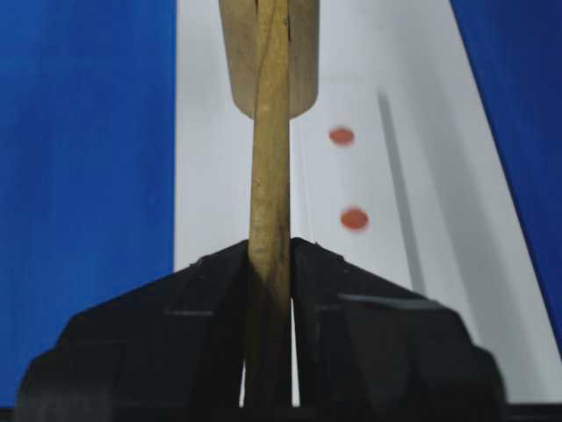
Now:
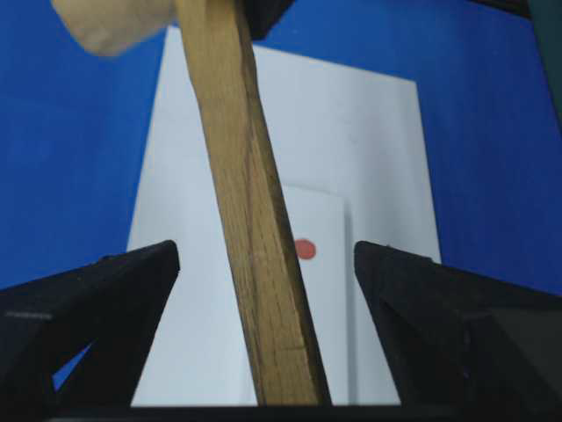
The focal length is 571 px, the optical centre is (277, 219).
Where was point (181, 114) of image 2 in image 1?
[201, 53]
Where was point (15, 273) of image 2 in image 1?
[77, 217]
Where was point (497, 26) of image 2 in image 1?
out of view
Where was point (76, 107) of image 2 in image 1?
[106, 67]
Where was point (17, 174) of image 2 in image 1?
[64, 134]
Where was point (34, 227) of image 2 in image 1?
[87, 175]
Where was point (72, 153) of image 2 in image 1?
[109, 107]
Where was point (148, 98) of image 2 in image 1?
[169, 45]
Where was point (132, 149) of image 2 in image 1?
[161, 93]
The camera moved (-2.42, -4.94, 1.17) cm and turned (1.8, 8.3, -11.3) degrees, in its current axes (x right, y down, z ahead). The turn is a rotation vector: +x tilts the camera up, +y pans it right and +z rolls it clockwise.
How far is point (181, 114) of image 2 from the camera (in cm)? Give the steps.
In image 1: (201, 53)
Lens distortion: small
Without the rotation = (201, 53) rotated by (-1.8, -8.3, 11.3) degrees = (150, 48)
Shift in y = 48 − 114 = -66 px
Pixels from centre = 48 − 219 = -171 px
Depth = (focal length × move down − pixels from centre × move ahead) / shift = (571 × (-4.94) − (-171) × 1.17) / (-66) = (-2820.74 − (-200.07)) / (-66) = -2620.67 / (-66) = 39.7 cm
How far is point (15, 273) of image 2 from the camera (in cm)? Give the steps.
In image 1: (77, 217)
Lens distortion: small
Without the rotation = (77, 217) rotated by (-1.8, -8.3, 11.3) degrees = (-18, 185)
Shift in y = 185 − 273 = -88 px
Pixels from centre = 185 − 219 = -34 px
Depth = (focal length × move down − pixels from centre × move ahead) / shift = (571 × (-4.94) − (-34) × 1.17) / (-88) = (-2820.74 − (-39.78)) / (-88) = -2780.96 / (-88) = 31.6 cm
